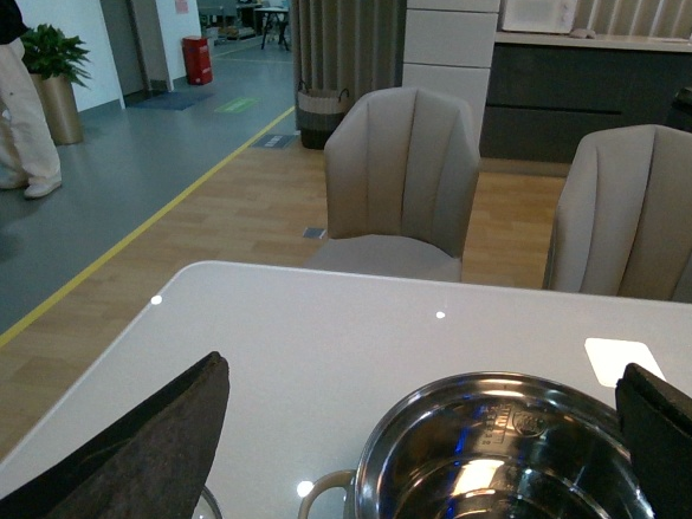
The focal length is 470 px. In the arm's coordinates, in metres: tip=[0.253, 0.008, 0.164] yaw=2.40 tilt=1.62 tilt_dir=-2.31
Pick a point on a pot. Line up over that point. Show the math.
Pot: pixel (497, 468)
Where the gripper would land: below the image
Gap right in the image ≈ 0.102 m
Gap up in the image ≈ 0.202 m
Image right, in the arm's axes = (cos(yaw), sin(yaw)) = (cos(2.40), sin(2.40)) = (-0.737, 0.675)
Image up, in the arm's axes = (-sin(yaw), cos(yaw)) = (-0.675, -0.737)
Move = gap right * image right + gap up * image up = 0.102 * (-0.737, 0.675) + 0.202 * (-0.675, -0.737) = (-0.212, -0.080) m
Target = tip + move = (0.253, 0.008) + (-0.212, -0.080) = (0.041, -0.072) m
Length of the move = sqrt((-0.212)^2 + (-0.080)^2) = 0.227 m
Lined up already (within 0.02 m)? 0.227 >= 0.02, so no
